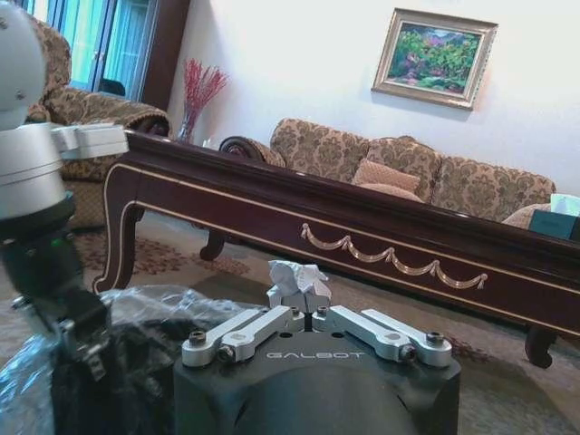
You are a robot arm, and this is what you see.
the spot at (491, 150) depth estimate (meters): 2.74
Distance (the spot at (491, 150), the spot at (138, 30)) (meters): 3.06
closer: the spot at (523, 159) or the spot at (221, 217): spot at (221, 217)
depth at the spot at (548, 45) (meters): 2.62
